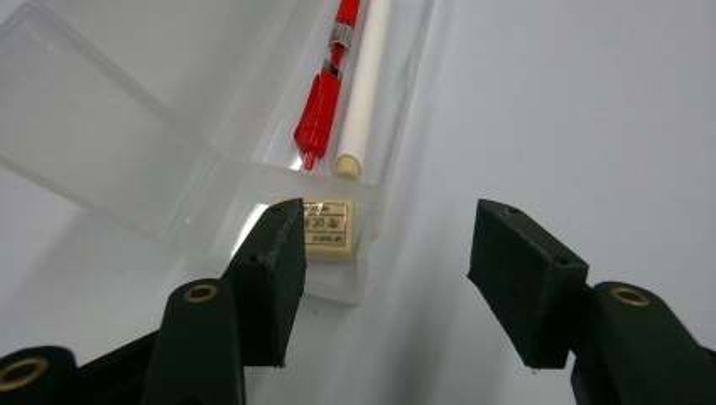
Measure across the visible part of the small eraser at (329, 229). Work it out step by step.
Actual size ~ 2.3 cm
Edge pixels: (329, 201), (329, 260)
Size in the image = 260 - 201 = 59 px
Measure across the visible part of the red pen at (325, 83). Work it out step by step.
Actual size ~ 1.4 cm
Edge pixels: (314, 80), (340, 87)
Size in the image = sqrt((340 - 314)**2 + (87 - 80)**2) = 27 px
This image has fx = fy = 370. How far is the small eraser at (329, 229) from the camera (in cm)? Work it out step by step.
Depth = focal length * actual size / size in the image = 370 * 2.3 / 59 = 14.4 cm
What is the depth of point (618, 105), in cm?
17.6
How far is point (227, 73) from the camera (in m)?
0.200
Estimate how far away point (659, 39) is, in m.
0.195
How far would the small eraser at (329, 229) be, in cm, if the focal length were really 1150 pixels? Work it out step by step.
Depth = focal length * actual size / size in the image = 1150 * 2.3 / 59 = 44.8 cm
